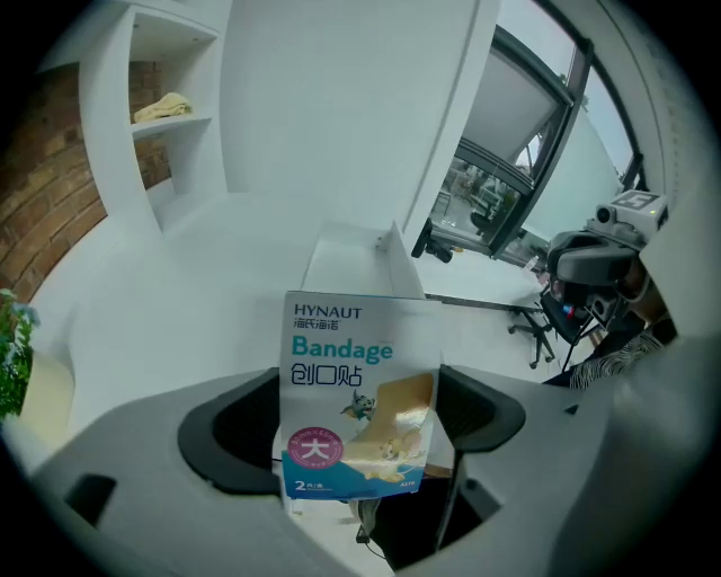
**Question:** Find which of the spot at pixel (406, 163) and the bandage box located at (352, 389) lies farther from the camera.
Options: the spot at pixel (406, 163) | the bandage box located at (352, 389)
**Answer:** the spot at pixel (406, 163)

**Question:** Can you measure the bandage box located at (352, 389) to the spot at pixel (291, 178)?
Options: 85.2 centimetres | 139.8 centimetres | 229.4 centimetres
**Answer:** 85.2 centimetres

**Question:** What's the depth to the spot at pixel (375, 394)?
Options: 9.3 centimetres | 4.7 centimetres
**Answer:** 9.3 centimetres

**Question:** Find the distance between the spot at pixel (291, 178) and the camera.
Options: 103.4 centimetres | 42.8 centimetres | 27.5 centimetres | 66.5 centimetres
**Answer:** 66.5 centimetres

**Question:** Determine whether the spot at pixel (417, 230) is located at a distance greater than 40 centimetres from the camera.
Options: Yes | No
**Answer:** Yes

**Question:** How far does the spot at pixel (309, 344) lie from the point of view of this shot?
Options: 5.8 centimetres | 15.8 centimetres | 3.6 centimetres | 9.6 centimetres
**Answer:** 9.6 centimetres

